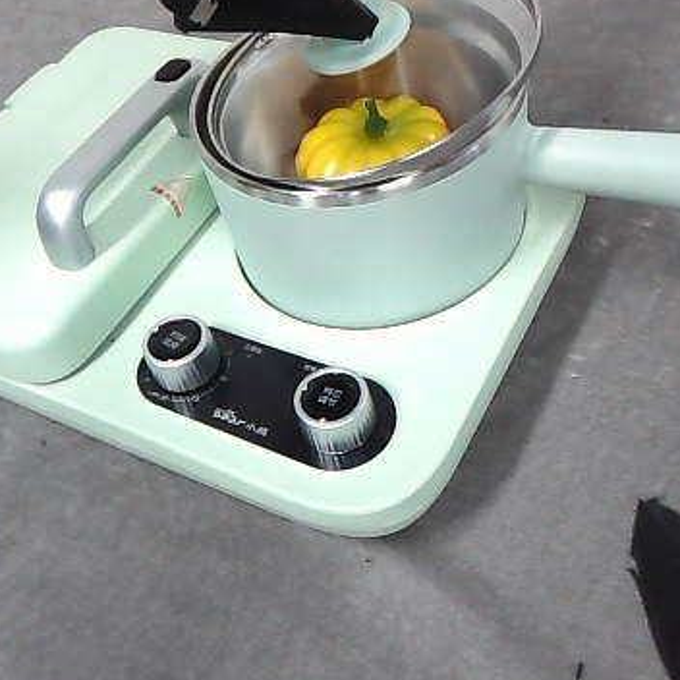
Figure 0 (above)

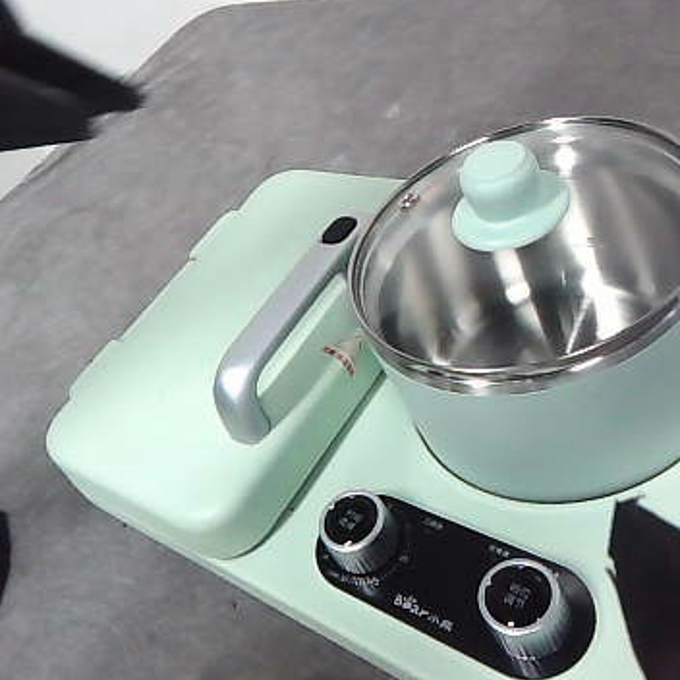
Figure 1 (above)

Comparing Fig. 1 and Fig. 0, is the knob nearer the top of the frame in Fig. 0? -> yes
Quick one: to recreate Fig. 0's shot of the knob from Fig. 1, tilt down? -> yes
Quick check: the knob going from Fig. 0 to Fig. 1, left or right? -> right
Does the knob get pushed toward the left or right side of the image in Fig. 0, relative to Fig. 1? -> left
